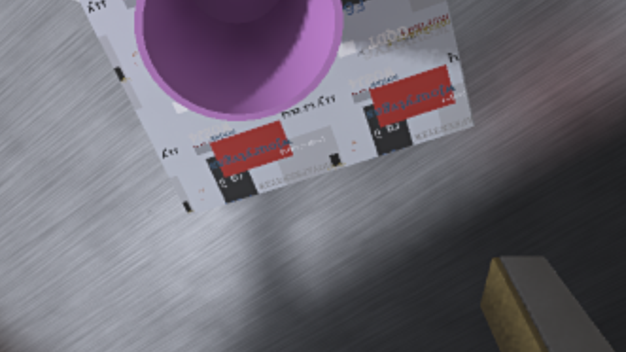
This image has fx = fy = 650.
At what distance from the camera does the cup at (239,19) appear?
303 mm
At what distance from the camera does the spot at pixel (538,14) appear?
336 mm
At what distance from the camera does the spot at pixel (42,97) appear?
328 mm
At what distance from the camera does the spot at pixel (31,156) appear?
347 mm
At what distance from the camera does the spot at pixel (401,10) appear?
315 mm
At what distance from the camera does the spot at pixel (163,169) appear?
361 mm
